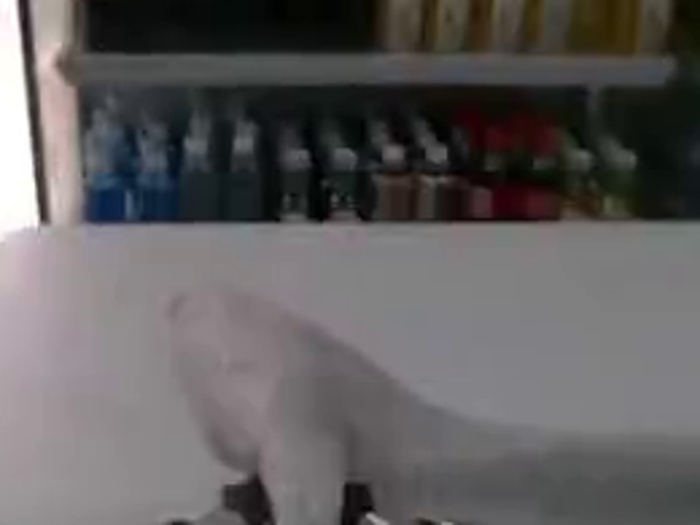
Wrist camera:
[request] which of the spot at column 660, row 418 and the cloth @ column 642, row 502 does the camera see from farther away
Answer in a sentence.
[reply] Between the spot at column 660, row 418 and the cloth @ column 642, row 502, the more distant from the lens is the spot at column 660, row 418.
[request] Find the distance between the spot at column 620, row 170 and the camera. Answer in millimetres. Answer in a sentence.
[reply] Seen from the camera, the spot at column 620, row 170 lies at a depth of 1414 mm.
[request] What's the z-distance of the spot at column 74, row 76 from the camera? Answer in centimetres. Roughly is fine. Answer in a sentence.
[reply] In this image, the depth of the spot at column 74, row 76 is roughly 122 cm.
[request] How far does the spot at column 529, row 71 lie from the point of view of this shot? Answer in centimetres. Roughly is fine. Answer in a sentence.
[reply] In camera coordinates, the spot at column 529, row 71 has a depth of 131 cm.
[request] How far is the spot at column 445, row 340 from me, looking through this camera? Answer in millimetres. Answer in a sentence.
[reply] The spot at column 445, row 340 is at a depth of 454 mm.
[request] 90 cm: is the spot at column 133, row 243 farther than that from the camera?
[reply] no
